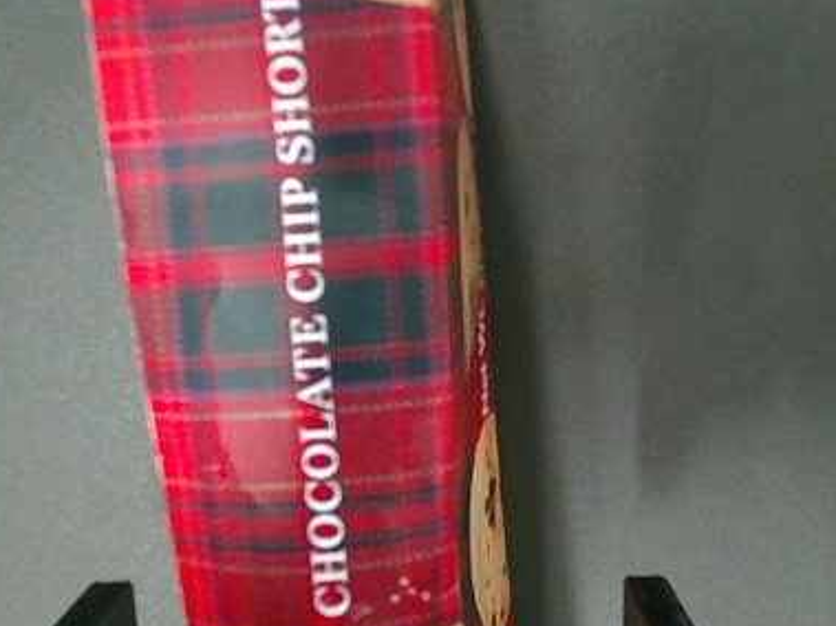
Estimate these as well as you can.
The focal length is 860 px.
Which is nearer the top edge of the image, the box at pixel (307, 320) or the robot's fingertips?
The box at pixel (307, 320)
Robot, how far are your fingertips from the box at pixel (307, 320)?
About 0.083 metres
